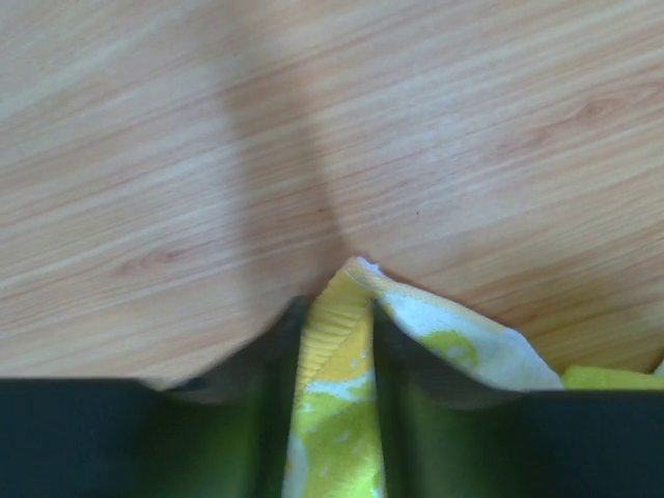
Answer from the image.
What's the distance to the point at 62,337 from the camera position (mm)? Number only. 150
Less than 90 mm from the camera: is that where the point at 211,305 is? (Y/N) N
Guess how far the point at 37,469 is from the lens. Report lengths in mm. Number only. 29
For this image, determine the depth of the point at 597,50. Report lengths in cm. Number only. 11.7
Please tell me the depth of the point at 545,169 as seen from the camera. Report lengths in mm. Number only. 134
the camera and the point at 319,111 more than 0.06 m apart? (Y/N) Y
